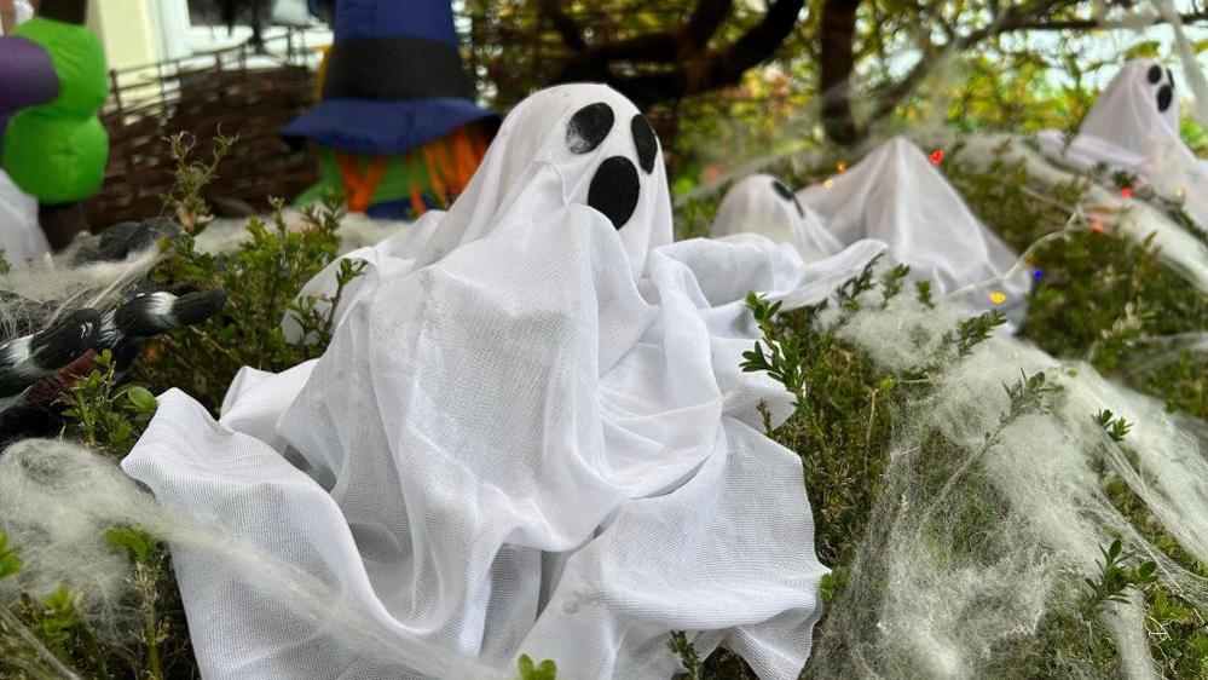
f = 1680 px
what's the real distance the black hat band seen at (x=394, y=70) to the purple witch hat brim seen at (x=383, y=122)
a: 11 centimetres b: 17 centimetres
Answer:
a: 11 centimetres
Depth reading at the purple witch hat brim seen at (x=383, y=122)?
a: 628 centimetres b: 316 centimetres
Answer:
b: 316 centimetres
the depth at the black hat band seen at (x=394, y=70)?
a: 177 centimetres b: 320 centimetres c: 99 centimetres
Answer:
b: 320 centimetres
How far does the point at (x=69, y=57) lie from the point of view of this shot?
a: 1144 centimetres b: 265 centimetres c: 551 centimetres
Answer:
b: 265 centimetres
